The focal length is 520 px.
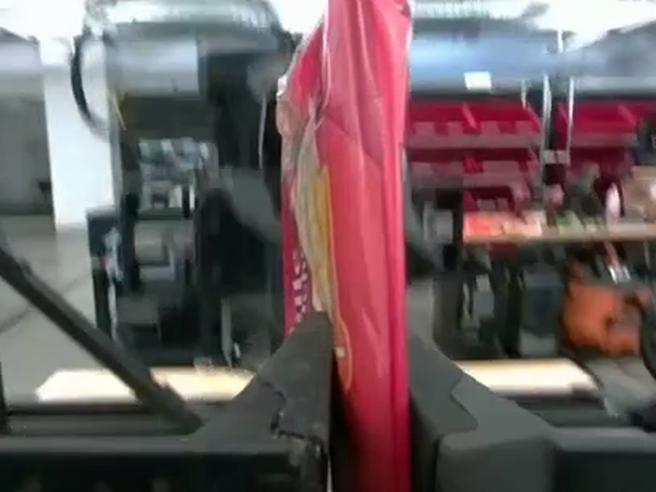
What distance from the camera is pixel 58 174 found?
14.837 feet

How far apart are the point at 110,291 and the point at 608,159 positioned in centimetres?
333.7

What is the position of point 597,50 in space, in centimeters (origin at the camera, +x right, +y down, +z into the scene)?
(223.4, -163.2, 448.7)

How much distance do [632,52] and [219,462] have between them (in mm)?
5327

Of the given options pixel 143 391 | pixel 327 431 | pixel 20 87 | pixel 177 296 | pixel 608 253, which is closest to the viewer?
pixel 327 431

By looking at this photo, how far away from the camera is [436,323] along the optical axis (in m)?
3.002

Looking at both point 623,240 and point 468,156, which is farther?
point 468,156

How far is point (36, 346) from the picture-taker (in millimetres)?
2867

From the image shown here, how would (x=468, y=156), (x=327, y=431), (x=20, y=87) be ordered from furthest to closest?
1. (x=20, y=87)
2. (x=468, y=156)
3. (x=327, y=431)

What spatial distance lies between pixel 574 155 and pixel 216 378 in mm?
3647

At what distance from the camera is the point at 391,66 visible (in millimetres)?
78

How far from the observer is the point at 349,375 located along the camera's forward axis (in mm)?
79

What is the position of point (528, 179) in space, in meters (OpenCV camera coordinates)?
(1.329, -0.447, 3.584)

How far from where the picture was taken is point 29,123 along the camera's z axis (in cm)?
445.5

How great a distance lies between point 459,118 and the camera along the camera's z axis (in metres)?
3.614

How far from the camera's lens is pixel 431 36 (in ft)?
14.671

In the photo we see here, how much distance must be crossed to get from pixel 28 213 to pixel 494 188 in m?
3.956

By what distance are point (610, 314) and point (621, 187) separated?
2.956ft

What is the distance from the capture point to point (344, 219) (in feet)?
0.261

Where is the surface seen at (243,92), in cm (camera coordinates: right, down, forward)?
(-5.8, -10.4, 34.8)

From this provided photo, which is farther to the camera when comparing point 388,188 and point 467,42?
point 467,42

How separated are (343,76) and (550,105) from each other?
417.1cm

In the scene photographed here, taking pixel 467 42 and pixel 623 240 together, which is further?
pixel 467 42
